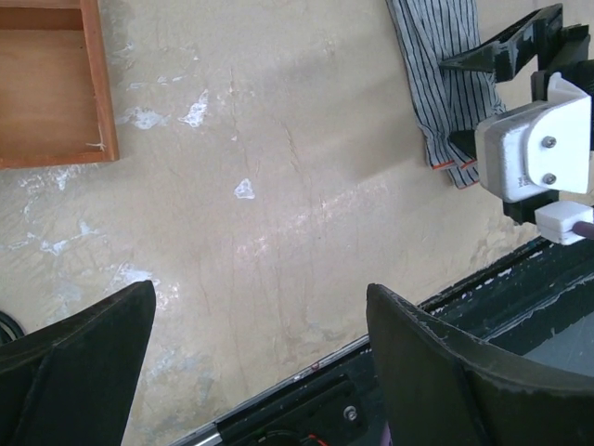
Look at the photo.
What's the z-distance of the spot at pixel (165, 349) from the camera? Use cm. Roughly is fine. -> It's roughly 33 centimeters from the lens.
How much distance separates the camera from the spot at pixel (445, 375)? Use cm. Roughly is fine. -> Looks like 8 centimeters.
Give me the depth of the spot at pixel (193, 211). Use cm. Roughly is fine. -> Looks like 32 centimeters.
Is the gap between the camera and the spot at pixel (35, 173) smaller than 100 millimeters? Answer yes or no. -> no
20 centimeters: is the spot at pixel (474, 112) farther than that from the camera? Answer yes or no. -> yes
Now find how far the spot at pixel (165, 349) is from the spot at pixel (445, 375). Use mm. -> I get 297 millimeters.
